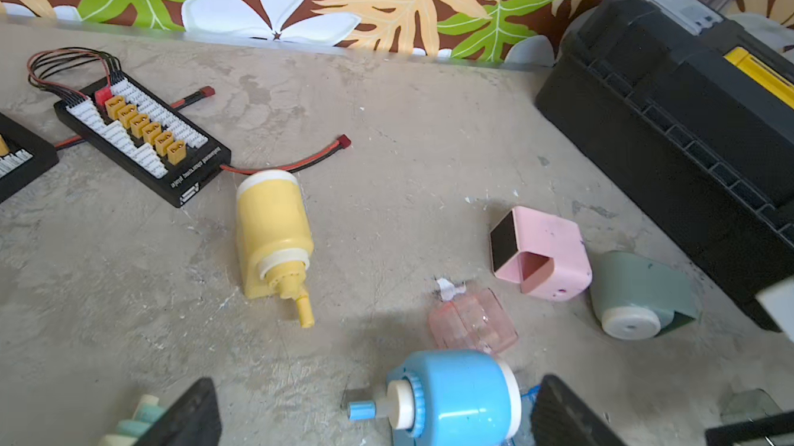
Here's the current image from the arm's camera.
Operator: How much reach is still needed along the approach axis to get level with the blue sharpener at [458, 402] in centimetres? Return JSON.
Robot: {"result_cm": 9.3}
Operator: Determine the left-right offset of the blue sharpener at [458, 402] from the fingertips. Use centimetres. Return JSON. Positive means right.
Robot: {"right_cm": 4.6}
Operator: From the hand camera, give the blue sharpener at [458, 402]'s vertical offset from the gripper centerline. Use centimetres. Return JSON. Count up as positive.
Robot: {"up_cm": -13.5}
